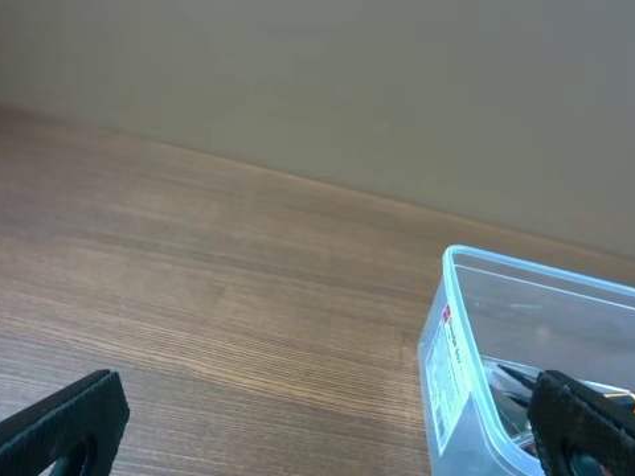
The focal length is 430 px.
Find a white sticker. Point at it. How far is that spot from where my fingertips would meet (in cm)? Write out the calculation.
Where the fingertips would meet: at (328, 391), depth ≈ 9.5 cm
White sticker: at (450, 357), depth ≈ 26.0 cm
Ahead = object depth - fingertip depth = 26.0 - 9.5 = 16.5 cm
Right of the fingertips ≈ 7.3 cm
Down from the fingertips ≈ 3.8 cm
Total distance = √(ahead² + right² + down²) = √(16.5² + 7.3² + 3.8²) = 18.4 cm
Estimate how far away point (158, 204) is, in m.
0.47
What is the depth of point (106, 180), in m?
0.49
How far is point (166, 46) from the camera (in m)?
0.55
